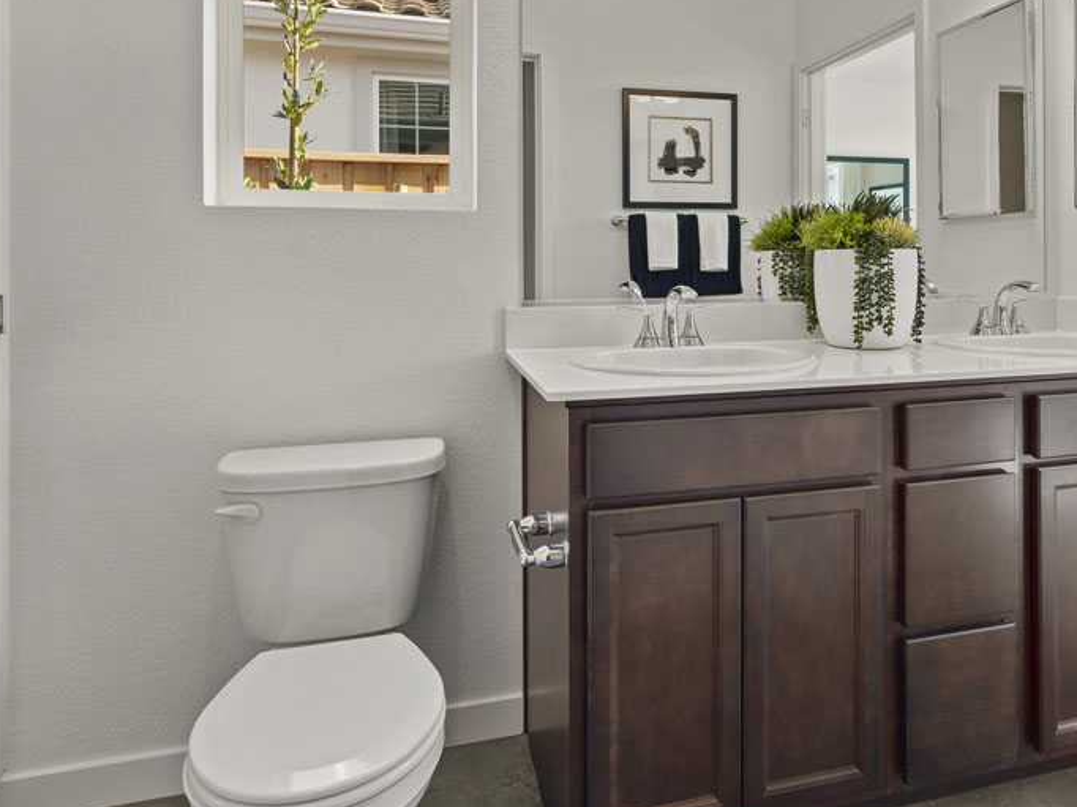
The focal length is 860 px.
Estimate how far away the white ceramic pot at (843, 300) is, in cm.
205.1
